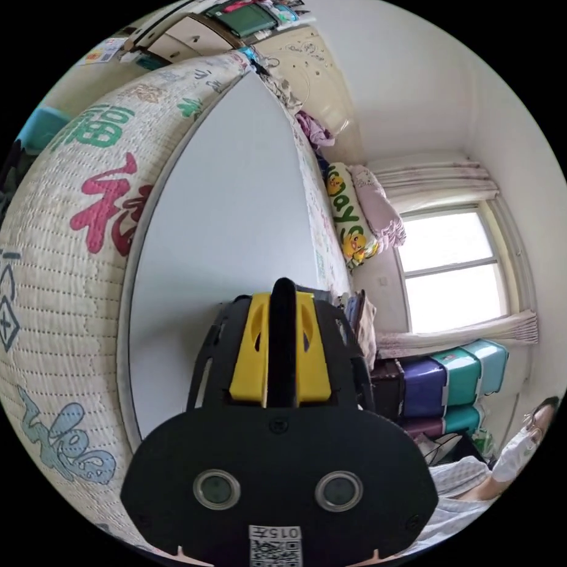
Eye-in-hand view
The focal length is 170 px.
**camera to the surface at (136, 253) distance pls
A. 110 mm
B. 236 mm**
A

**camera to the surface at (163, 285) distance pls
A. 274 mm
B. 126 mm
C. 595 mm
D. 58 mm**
B

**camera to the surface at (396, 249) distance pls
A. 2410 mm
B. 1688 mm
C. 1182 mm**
B

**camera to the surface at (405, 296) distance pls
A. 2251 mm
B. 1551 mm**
B

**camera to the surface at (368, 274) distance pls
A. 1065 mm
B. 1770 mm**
B

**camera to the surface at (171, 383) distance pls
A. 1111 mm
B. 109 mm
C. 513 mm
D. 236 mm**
B

